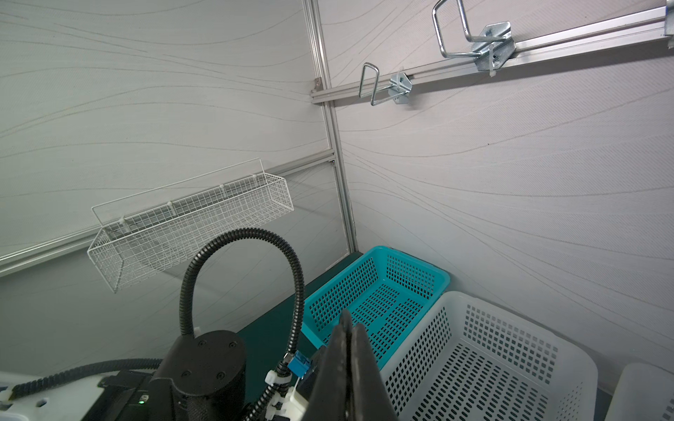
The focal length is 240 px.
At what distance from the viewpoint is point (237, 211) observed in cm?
67.1

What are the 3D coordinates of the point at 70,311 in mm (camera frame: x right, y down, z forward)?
(-592, 216, 503)

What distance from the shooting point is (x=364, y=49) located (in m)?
0.616

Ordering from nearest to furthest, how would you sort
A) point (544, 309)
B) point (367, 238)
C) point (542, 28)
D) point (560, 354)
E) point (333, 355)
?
point (333, 355) → point (542, 28) → point (560, 354) → point (544, 309) → point (367, 238)

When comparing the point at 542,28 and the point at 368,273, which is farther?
the point at 368,273

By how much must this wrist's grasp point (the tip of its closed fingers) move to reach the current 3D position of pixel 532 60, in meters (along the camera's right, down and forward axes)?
(0.261, -0.240, 0.240)

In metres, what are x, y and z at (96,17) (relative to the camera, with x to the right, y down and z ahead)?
(-0.482, -0.330, 0.450)

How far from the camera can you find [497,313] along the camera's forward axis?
1.665 feet

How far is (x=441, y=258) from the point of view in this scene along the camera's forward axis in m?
0.662

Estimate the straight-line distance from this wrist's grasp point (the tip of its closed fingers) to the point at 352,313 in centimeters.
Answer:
65.8

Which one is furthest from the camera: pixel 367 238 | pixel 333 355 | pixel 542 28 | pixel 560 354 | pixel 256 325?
pixel 367 238

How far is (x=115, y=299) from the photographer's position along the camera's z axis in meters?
0.546

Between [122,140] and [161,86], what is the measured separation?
0.137 meters

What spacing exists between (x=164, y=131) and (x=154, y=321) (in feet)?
1.471

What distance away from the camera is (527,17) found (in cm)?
36.1

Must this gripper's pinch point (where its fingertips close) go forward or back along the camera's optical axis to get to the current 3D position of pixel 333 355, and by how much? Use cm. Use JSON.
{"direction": "back", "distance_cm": 1.9}

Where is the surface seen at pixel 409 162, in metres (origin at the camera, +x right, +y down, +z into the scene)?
(0.161, -0.102, 0.630)

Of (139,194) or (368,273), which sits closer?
(139,194)

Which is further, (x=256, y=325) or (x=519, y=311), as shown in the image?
(x=256, y=325)

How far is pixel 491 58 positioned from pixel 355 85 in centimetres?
32.2

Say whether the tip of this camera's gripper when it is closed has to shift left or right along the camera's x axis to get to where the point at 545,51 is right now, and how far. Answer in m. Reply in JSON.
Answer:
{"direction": "right", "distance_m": 0.271}

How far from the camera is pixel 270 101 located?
0.684 m

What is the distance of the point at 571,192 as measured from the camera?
0.395 metres

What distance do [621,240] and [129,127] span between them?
3.042 feet

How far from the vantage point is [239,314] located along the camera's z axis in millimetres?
744

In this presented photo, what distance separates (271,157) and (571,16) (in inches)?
26.55

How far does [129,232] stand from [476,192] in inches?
30.30
